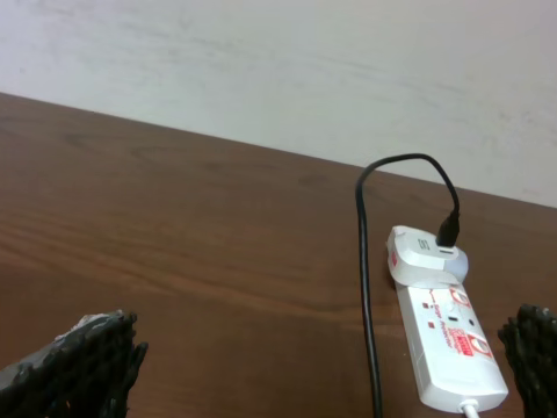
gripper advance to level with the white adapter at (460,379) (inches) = 5
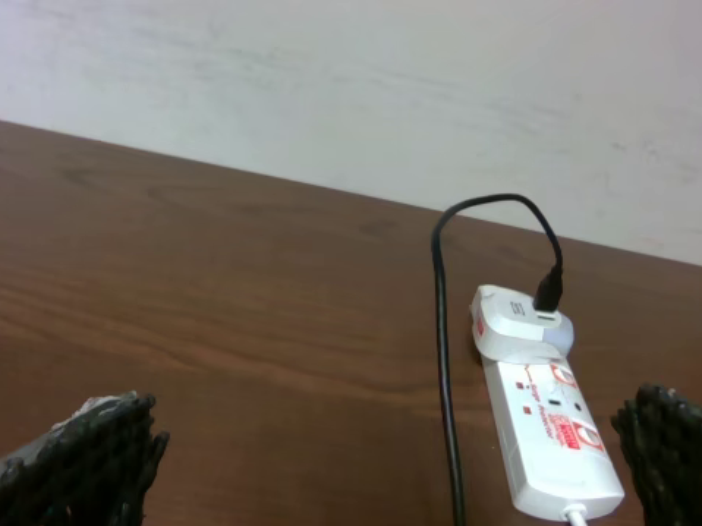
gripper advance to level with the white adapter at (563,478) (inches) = 5
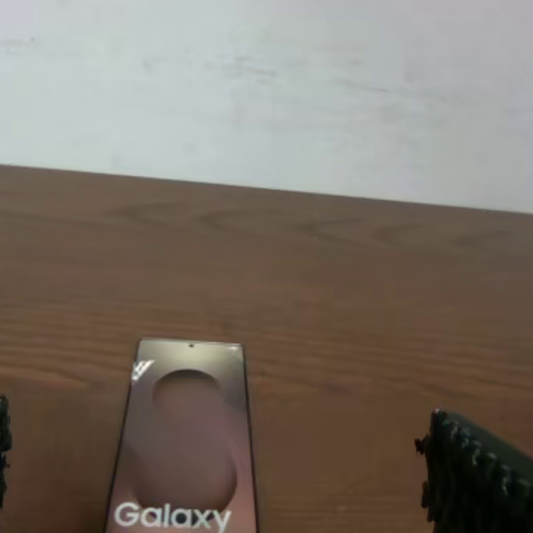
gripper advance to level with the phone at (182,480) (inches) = 4
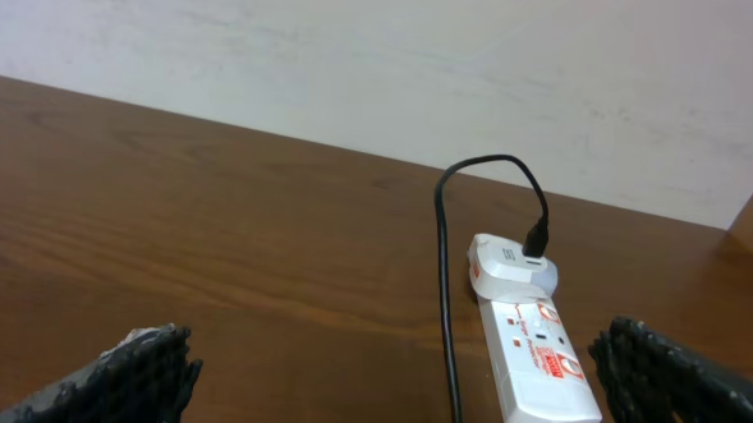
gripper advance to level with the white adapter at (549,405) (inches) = 5
